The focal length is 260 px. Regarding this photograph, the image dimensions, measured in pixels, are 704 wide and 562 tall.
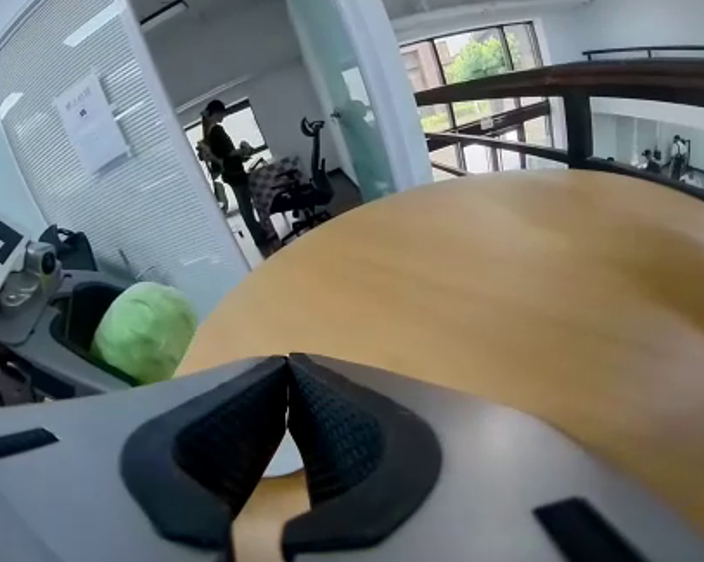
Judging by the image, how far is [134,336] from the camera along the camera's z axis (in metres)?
0.135

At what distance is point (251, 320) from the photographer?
0.449 m

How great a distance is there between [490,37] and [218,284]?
6.319 meters

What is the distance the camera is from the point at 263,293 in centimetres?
51.2

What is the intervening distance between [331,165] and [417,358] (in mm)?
4222

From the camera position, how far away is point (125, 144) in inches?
32.63

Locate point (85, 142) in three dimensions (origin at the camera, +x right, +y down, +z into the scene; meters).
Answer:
(-1.310, -0.637, 0.750)

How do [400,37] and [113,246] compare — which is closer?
[113,246]

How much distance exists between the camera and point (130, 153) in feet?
2.838

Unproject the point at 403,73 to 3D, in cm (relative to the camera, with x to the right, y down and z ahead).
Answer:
(27.4, -89.0, 93.9)

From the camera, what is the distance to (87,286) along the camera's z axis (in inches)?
6.05

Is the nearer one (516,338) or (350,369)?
(350,369)

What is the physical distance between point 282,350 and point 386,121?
1.088 m

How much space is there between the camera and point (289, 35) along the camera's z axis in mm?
2673

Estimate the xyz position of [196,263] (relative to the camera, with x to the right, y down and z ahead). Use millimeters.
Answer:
(-844, -69, 1266)

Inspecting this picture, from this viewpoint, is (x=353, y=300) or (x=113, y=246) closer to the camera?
(x=353, y=300)

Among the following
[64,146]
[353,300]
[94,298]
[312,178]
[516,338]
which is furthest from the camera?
[312,178]

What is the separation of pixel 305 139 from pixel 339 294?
396.0 centimetres

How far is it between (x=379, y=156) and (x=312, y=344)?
1168 millimetres

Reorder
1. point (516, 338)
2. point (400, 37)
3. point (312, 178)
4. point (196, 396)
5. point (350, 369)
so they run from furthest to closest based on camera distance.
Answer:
point (400, 37)
point (312, 178)
point (516, 338)
point (350, 369)
point (196, 396)

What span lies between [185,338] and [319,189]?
2.245 m

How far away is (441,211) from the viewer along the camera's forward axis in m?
0.559

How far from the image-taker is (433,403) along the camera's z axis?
7.7cm
